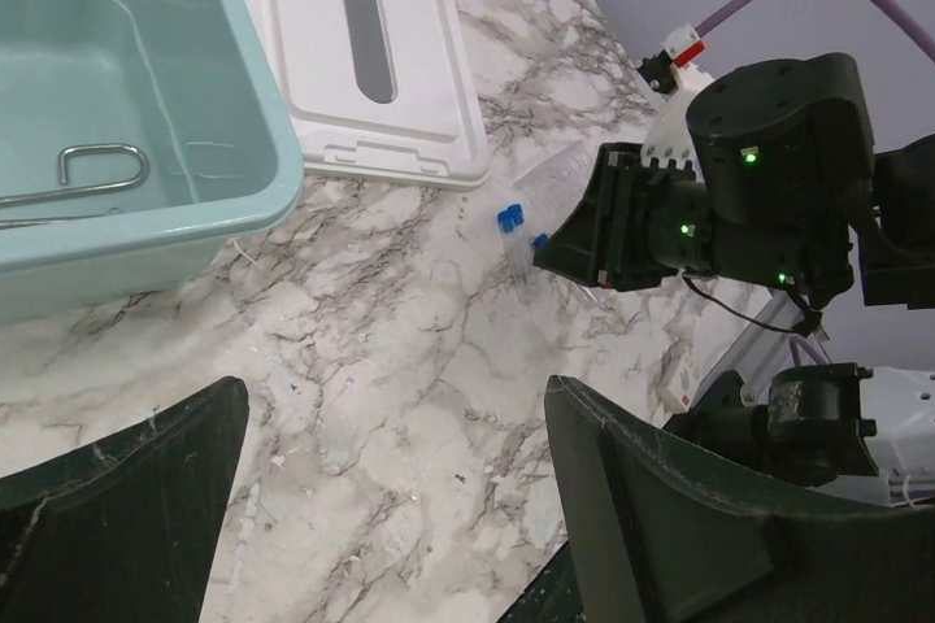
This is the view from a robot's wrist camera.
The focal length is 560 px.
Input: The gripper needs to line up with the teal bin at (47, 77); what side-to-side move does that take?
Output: Left by 21.9 centimetres
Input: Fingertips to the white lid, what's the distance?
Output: 34.9 centimetres
